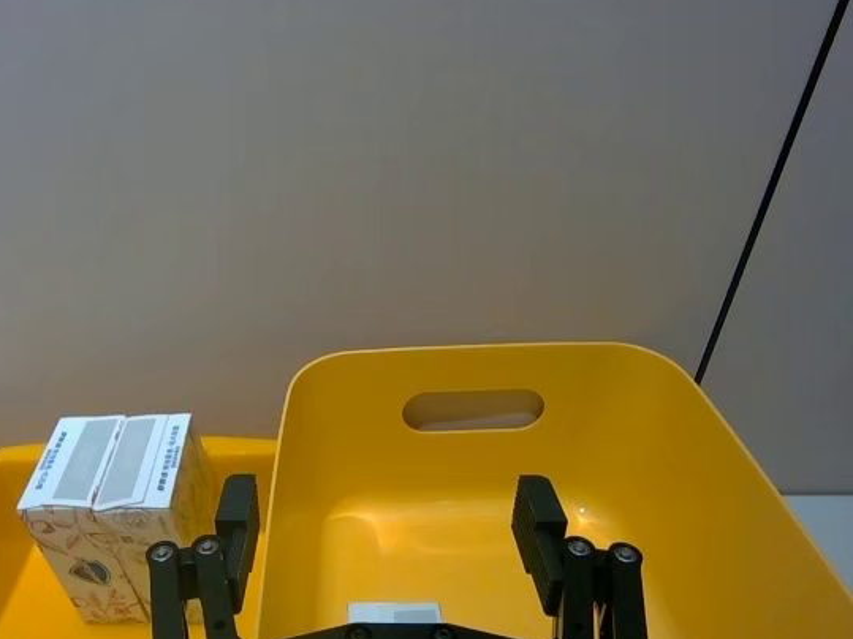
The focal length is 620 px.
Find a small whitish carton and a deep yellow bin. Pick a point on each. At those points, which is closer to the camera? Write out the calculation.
Small whitish carton: pixel (56, 503), depth: about 27.6 cm
Deep yellow bin: pixel (386, 511), depth: about 38.9 cm
Comparison: 27.6 < 38.9
Closer to the camera: small whitish carton
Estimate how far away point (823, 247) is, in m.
0.293
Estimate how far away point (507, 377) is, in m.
0.344
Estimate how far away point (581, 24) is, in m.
0.240
